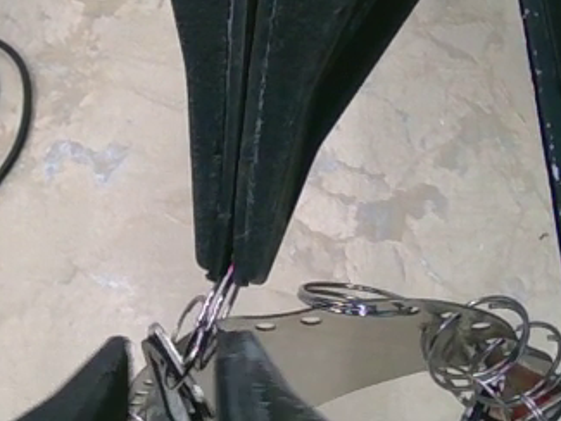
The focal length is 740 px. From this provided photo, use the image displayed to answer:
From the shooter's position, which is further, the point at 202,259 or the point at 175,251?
the point at 175,251

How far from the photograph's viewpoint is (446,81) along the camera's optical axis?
17.08 inches

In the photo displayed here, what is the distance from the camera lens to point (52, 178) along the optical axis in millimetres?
447

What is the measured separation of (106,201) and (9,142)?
91 mm

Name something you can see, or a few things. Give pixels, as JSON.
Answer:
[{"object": "keyring", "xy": [363, 339]}]

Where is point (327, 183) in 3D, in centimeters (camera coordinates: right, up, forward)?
(2.4, 1.4, 41.0)

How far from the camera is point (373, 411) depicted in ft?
1.114

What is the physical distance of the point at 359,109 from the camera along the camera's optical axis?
434 millimetres

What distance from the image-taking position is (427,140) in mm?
415

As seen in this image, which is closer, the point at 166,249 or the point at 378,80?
the point at 166,249

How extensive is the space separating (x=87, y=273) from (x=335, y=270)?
0.452 ft

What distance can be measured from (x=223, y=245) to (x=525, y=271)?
0.891 feet

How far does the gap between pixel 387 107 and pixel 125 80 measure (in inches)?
6.78

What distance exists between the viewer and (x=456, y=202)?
39.1cm

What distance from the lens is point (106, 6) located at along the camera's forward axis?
1.723 feet

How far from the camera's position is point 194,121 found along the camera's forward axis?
11.5 cm

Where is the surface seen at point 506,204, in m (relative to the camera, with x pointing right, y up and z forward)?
(0.113, 0.003, 0.386)

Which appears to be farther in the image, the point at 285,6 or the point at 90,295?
the point at 90,295
